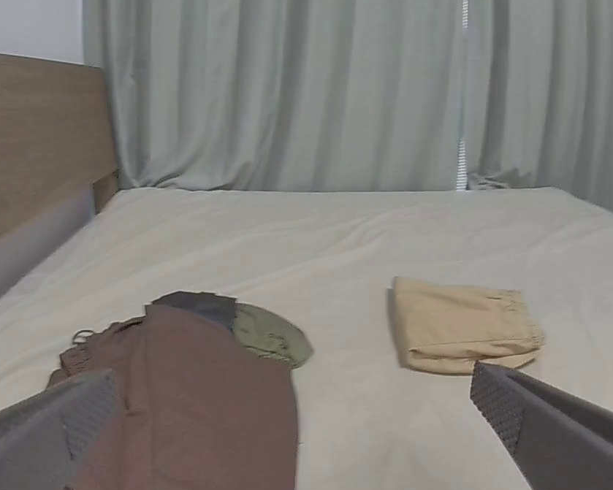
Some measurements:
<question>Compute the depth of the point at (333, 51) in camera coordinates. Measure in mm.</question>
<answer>approx. 1326mm</answer>
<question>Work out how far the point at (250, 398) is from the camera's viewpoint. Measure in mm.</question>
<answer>approx. 445mm</answer>
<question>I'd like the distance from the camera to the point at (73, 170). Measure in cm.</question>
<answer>approx. 99cm</answer>
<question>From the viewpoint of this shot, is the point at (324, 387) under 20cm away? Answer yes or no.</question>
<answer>no</answer>
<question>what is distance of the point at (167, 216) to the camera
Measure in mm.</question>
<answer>approx. 1112mm</answer>
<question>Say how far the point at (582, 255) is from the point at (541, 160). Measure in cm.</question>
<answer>approx. 93cm</answer>
